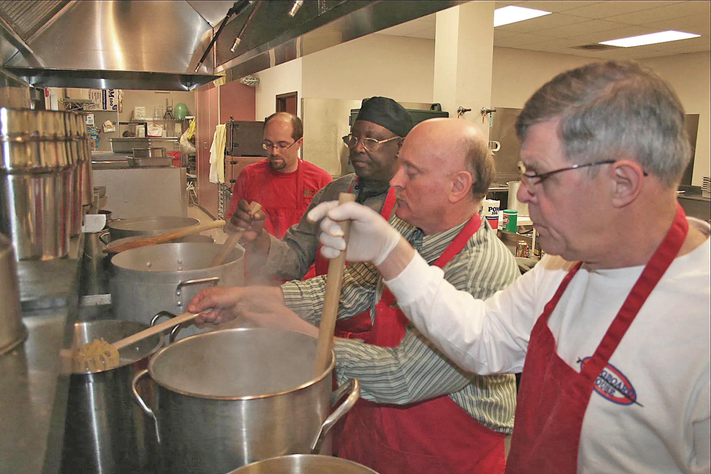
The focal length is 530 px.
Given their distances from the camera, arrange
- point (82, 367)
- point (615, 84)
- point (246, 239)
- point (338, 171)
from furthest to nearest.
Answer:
point (338, 171), point (246, 239), point (82, 367), point (615, 84)

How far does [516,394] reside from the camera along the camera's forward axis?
1.46 metres

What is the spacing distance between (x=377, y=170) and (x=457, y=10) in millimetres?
2629

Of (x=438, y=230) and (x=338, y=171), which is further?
(x=338, y=171)

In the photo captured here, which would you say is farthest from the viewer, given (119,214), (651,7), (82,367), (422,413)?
(119,214)

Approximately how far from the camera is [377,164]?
2266mm

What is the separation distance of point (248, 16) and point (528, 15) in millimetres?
4128

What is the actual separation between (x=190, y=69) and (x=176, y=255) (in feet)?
2.50

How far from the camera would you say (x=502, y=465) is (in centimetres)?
156

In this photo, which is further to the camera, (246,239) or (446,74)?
(446,74)

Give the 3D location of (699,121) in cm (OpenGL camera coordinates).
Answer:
(49, 16, -75)

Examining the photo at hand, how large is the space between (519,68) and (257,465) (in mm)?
6692

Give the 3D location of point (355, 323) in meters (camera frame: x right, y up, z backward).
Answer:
(0.00, -0.33, -2.02)

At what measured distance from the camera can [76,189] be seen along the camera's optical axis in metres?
1.32

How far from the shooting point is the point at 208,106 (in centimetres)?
908

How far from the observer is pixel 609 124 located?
767 millimetres

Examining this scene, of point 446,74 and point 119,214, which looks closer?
point 119,214

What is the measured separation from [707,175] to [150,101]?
524 inches

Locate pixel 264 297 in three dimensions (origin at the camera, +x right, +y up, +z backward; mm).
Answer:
(-274, -183, -1595)

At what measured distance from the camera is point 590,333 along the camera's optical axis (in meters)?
0.94

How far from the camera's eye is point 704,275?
78 centimetres

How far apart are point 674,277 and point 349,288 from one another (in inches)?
46.6

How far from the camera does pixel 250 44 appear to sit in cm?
157
